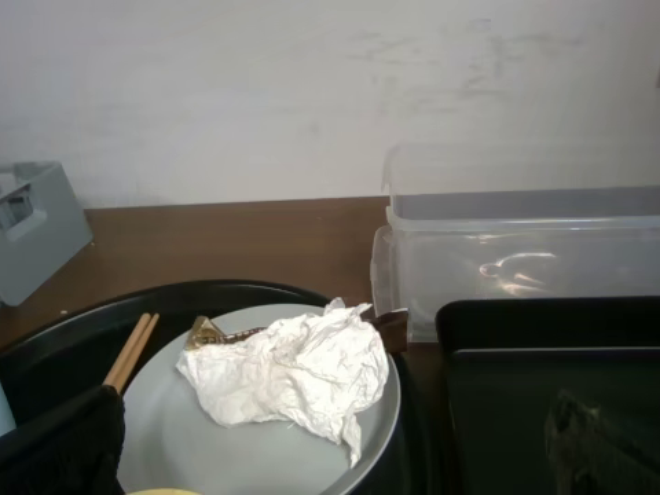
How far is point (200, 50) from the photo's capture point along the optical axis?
1.807ft

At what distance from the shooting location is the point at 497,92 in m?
0.547

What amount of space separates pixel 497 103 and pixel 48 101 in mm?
589

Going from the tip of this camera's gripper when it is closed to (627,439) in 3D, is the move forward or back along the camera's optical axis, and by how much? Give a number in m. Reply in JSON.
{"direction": "back", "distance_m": 0.025}

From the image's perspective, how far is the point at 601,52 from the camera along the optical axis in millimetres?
516

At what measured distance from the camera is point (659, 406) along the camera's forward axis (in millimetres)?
284

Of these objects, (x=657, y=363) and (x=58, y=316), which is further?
(x=58, y=316)

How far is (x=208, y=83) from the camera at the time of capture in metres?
0.569

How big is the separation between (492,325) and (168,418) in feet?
0.800

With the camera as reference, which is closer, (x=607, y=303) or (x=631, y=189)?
(x=607, y=303)

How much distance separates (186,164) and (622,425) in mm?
623

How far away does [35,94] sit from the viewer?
0.593m

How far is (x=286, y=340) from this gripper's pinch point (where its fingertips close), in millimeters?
200

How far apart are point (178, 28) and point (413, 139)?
323 millimetres

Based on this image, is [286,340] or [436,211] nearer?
[286,340]

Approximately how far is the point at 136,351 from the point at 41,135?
0.423 m

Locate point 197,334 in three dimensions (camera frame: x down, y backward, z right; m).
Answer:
(0.064, -0.330, -0.098)

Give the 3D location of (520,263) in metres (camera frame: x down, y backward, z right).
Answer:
(0.012, -0.324, 0.139)

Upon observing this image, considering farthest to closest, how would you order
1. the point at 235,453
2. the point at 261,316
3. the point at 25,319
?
the point at 25,319, the point at 261,316, the point at 235,453

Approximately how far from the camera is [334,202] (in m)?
0.618

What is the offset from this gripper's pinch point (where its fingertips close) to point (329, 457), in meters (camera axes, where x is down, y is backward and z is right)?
(0.093, -0.176, -0.001)

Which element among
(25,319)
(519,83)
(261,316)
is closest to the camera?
(261,316)

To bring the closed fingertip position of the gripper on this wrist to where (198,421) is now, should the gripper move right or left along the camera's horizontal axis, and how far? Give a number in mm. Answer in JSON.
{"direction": "left", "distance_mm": 90}

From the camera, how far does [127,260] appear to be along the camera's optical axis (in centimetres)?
52.0

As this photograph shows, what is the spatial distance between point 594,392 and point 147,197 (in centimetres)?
59.7

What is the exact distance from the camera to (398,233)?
0.327 meters

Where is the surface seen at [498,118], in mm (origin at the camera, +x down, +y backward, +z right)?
(-163, -563, 214)
